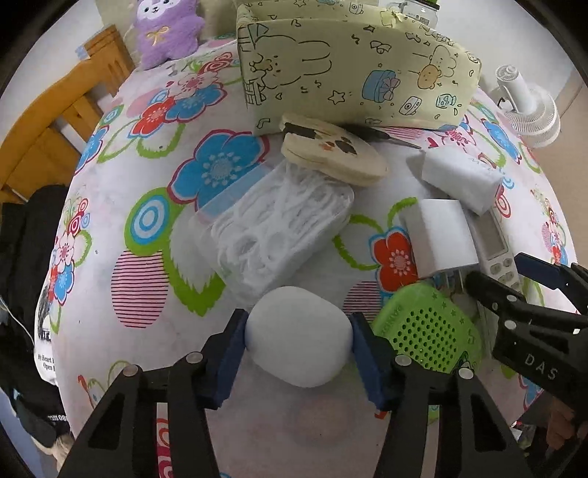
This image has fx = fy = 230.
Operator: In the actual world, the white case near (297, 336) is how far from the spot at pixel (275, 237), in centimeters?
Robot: ~5.1 cm
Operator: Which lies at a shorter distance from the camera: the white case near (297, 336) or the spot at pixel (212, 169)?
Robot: the white case near (297, 336)
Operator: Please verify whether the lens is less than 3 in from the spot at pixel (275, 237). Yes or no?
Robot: no
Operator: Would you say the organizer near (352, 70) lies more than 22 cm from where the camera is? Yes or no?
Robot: no
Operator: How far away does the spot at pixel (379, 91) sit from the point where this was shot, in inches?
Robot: ~4.9 in
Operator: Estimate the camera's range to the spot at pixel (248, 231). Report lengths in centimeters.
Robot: ~11.9 cm
